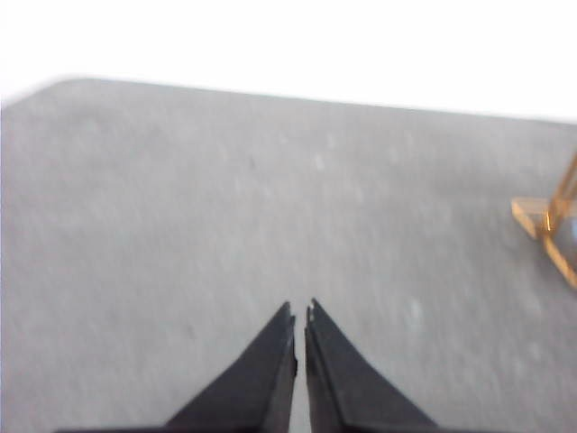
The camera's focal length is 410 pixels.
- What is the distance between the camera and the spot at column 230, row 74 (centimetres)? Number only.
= 69.2
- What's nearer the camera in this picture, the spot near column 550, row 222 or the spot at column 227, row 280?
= spot at column 227, row 280
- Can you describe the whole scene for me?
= A mostly bare, speckled grey surface stretches out under a plain white background. A dark two-fingered gripper reaches in from the bottom edge, and part of an orange-brown, wooden-looking object is cut off at the right edge. The picture is rather blurry.
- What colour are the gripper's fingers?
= The gripper's fingers are black.
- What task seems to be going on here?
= Unclear; nothing is being handled
